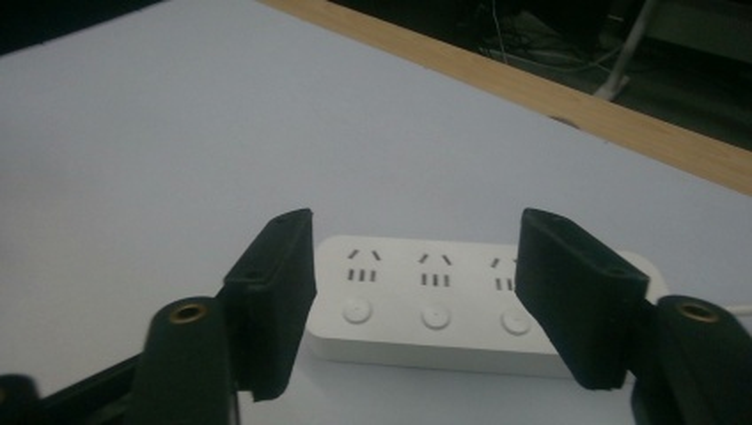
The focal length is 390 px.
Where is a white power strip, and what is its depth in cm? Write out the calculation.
Pixel: (419, 307)
Edges: (437, 366), (446, 243)
Apparent span = sqrt((446 - 437)^2 + (366 - 243)^2) = 123 px
True span: about 7.1 cm
Distance = focal length * true span / apparent span = 390 * 7.1 / 123 = 22.5 cm
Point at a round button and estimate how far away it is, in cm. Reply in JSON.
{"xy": [355, 312], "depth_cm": 20.6}
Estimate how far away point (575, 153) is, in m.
0.336
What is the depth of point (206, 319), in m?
0.065
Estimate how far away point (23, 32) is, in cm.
49.4
